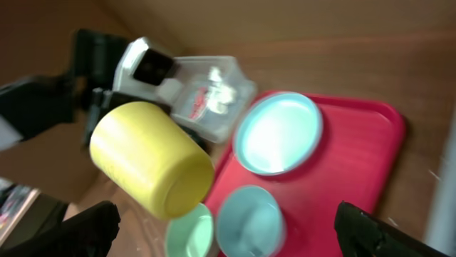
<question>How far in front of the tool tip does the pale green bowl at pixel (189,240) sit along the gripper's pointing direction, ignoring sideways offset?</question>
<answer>26.1cm.</answer>
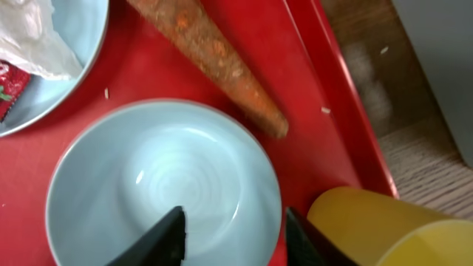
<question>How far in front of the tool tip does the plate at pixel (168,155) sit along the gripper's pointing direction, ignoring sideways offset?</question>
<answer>7.0cm.</answer>
